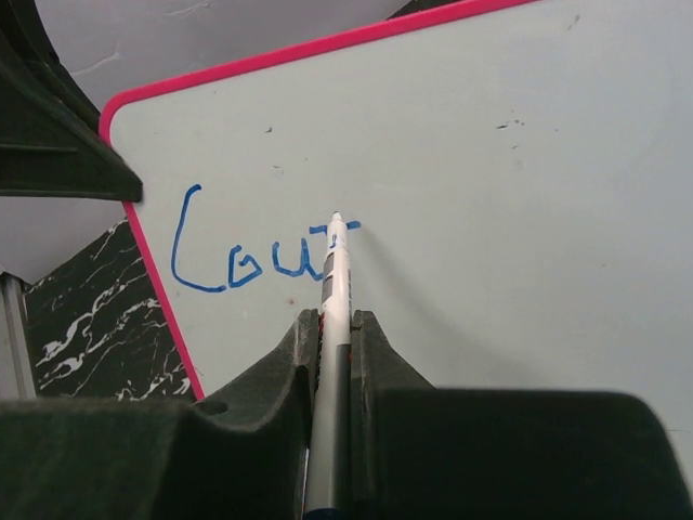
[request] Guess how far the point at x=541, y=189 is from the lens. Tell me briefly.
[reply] The camera sees the point at x=541, y=189 at a depth of 7.3 inches.
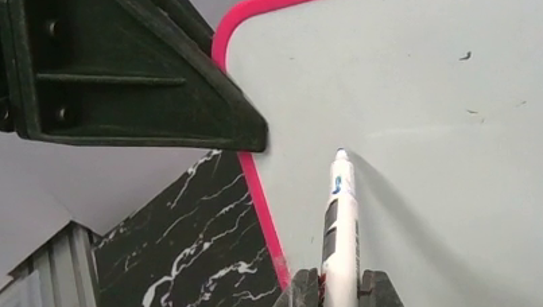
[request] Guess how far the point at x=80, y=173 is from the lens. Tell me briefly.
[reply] The camera sees the point at x=80, y=173 at a depth of 25.4 inches.
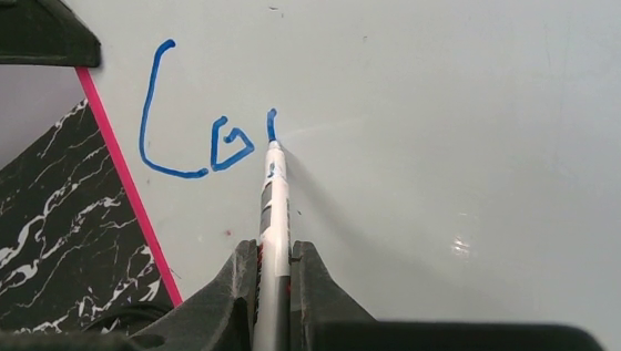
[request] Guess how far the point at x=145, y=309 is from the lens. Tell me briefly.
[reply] The camera sees the point at x=145, y=309 at a depth of 14.8 inches.
